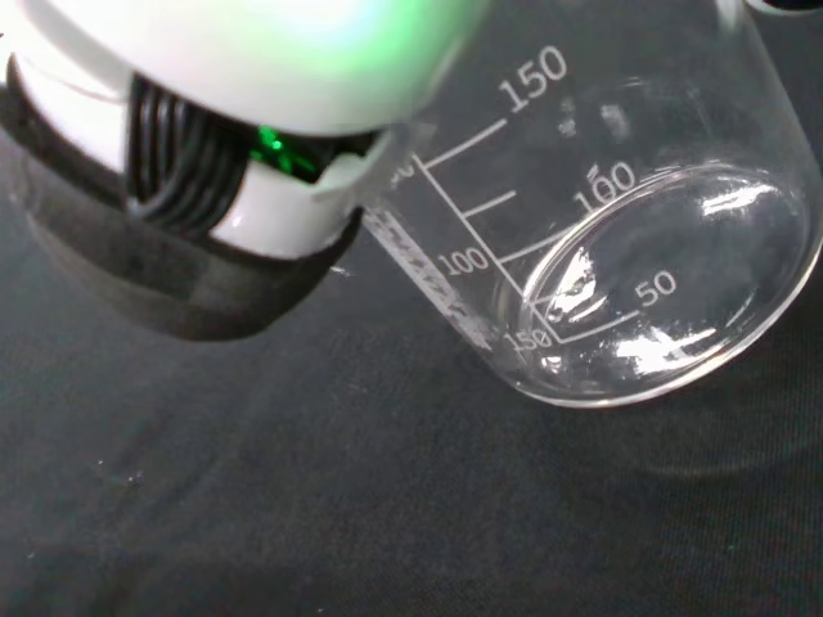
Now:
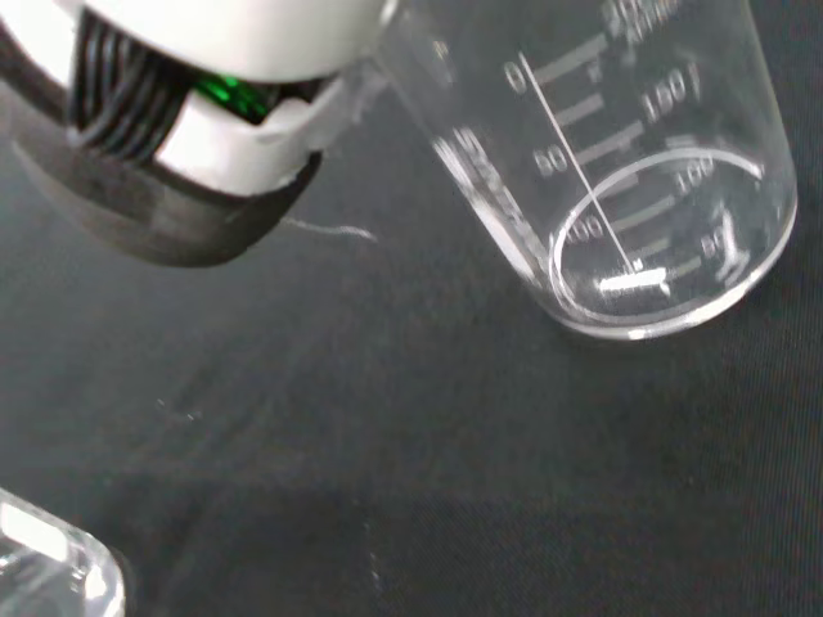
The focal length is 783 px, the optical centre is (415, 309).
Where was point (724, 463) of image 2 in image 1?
[771, 527]
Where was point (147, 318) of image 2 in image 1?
[96, 370]
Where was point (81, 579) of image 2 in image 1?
out of view
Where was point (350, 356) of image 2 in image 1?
[314, 406]
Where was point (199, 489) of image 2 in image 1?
[130, 564]
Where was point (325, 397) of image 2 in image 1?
[283, 454]
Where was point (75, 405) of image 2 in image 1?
[7, 468]
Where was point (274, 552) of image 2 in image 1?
out of view
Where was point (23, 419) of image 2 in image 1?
out of view
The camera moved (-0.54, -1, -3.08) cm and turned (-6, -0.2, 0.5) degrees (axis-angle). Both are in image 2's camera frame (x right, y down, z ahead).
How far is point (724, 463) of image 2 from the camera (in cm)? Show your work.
In image 1: (771, 527)
Lens distortion: small
Corrected for the turn = (771, 527) rotated by (6, 0.2, -0.5) degrees = (768, 438)
Disparity in x = 768 − 724 = 44 px
Pixels from centre = 768 − 415 = 353 px
Depth = (focal length × move right − pixels from centre × move ahead) / disparity = (783 × (-0.54) − 353 × (-3.08)) / 44 = (-422.82 − (-1087.24)) / 44 = 664.42 / 44 = 15.1 cm
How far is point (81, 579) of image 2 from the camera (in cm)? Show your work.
In image 1: out of view, so can't triangulate
Estimated depth ≈ 21.8 cm
